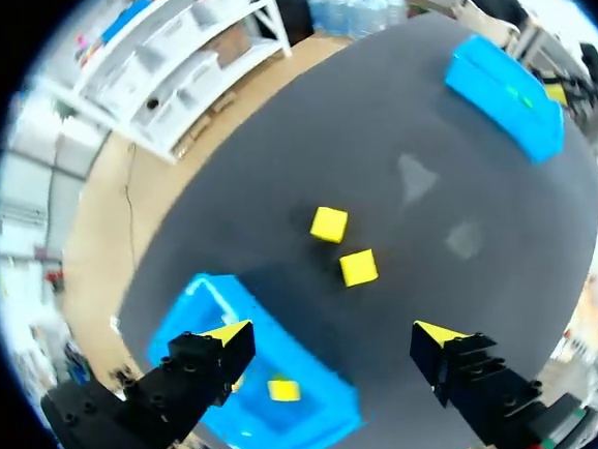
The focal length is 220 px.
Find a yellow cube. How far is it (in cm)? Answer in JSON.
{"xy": [359, 270], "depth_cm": 22.0}
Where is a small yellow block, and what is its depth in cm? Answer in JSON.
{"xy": [283, 390], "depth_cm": 20.3}
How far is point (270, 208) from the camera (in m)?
0.262
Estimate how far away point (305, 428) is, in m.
0.220
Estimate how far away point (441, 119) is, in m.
0.260
